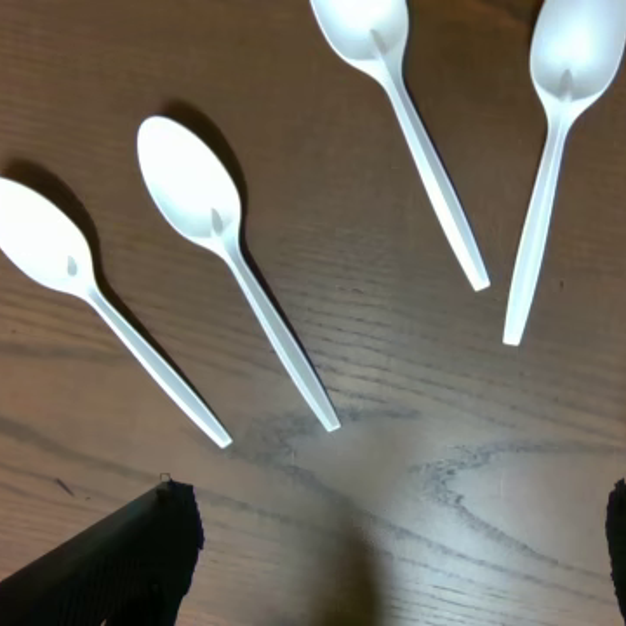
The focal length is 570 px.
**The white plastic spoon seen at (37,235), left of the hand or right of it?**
left

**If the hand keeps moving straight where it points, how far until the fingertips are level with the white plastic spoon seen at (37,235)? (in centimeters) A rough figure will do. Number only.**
18

